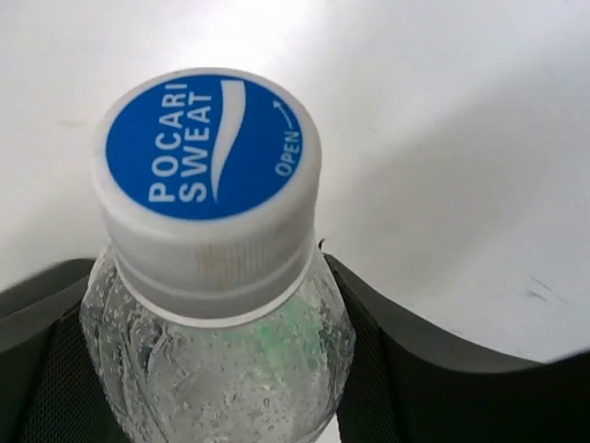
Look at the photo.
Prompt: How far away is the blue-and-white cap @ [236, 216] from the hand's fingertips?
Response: about 74 millimetres

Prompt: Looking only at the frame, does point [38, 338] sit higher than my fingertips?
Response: no

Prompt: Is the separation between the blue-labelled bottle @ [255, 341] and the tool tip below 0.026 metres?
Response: no

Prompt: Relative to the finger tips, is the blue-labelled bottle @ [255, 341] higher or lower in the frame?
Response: lower

